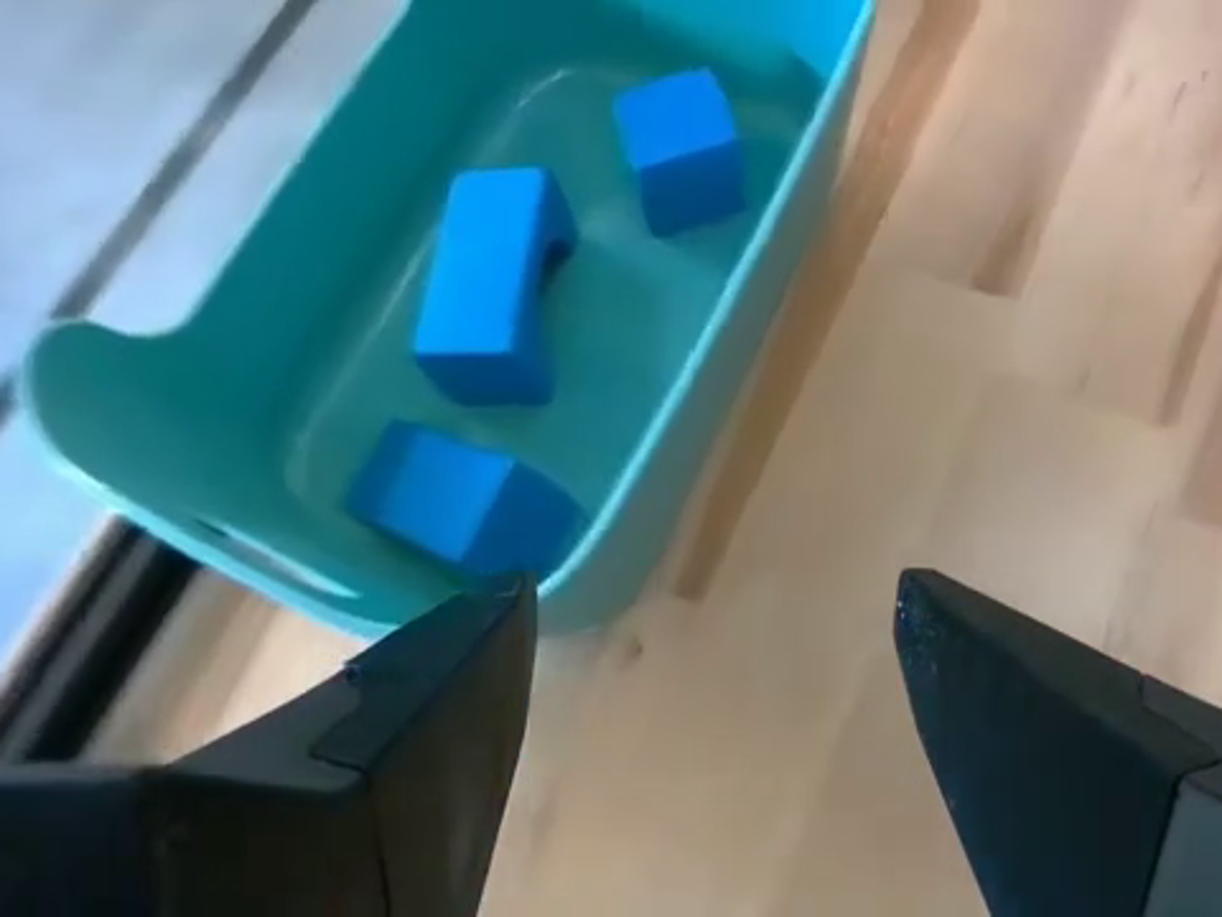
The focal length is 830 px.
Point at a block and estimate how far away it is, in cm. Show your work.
Position in the image: (507, 238)
Edge pixels: (476, 403), (515, 169)
Size in the image = √((515 - 476)² + (403 - 169)²) = 237 px
Real size ≈ 6.5 cm
Distance = focal length × real size / size in the image = 830 × 6.5 / 237 = 22.8 cm
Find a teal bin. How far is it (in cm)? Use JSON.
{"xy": [212, 419], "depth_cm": 22.0}
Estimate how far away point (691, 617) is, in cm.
20.9
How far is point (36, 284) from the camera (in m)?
1.49
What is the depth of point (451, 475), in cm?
21.2
